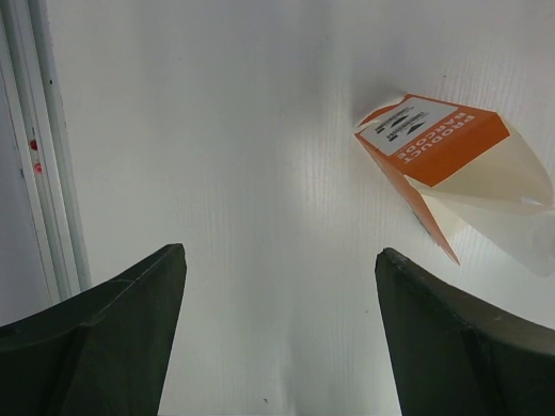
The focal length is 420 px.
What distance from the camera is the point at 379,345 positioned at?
15.76 inches

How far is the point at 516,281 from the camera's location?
1.236ft

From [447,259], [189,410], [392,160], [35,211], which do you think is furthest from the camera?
[189,410]

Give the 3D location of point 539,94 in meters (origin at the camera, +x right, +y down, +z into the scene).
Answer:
(0.202, -0.088, 0.319)

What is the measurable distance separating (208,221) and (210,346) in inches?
5.09

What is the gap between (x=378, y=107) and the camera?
1.057 ft

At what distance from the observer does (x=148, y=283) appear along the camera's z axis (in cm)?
11.1

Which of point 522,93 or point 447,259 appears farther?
point 447,259

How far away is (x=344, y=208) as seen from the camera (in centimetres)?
35.1

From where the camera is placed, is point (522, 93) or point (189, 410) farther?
point (189, 410)

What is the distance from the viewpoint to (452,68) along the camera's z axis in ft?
1.026

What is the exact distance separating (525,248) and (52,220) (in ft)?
1.303

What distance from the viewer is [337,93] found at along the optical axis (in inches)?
12.55

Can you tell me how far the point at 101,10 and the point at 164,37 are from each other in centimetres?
4.8

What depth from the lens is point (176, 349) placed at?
40.1cm

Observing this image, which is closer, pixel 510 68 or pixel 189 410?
pixel 510 68

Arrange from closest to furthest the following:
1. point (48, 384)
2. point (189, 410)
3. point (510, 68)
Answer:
point (48, 384), point (510, 68), point (189, 410)

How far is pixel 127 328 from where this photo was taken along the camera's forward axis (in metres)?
0.097

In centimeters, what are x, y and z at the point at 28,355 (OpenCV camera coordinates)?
(-3.6, 2.1, 5.9)

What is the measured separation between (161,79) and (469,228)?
0.281 metres

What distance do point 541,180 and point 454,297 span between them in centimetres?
17.1

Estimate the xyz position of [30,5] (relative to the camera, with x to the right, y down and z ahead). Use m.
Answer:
(-0.187, -0.153, 0.310)

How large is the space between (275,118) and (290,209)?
7.7 cm
